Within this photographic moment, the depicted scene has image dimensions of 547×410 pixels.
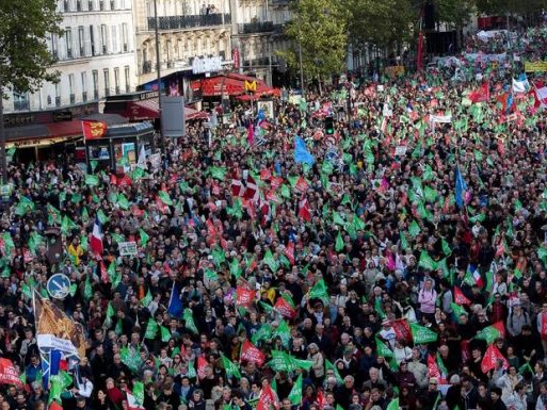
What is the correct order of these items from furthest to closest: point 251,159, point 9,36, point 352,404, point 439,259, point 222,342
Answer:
1. point 9,36
2. point 251,159
3. point 439,259
4. point 222,342
5. point 352,404

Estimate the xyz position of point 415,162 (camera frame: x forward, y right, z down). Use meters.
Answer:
(46.17, 3.19, -0.96)

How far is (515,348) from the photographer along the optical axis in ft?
84.3

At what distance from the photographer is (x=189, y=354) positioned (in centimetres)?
2513

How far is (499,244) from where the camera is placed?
32419mm

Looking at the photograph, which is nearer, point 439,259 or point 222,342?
point 222,342

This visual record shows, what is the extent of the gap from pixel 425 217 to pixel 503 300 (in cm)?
944

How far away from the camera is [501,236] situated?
33.0 metres

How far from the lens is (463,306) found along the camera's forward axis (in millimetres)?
27721

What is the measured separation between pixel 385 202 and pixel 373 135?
20.3 m

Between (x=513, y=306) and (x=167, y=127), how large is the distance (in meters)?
39.0

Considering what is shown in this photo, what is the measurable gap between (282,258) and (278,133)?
3056 centimetres

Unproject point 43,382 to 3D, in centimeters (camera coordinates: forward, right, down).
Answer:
(2469, -277, 214)

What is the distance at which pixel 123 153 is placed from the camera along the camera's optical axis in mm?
57335

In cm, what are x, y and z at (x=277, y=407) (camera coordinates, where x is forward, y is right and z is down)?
(2255, 5, 223)

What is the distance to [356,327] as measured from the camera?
26229 mm

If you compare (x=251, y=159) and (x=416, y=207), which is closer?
(x=416, y=207)

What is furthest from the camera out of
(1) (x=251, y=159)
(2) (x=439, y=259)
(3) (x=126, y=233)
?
(1) (x=251, y=159)

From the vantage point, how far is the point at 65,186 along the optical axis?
158 ft

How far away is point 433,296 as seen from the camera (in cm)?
2836

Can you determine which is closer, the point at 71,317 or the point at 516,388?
the point at 516,388

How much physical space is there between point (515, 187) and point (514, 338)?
13363 millimetres

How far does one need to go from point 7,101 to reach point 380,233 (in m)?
40.3
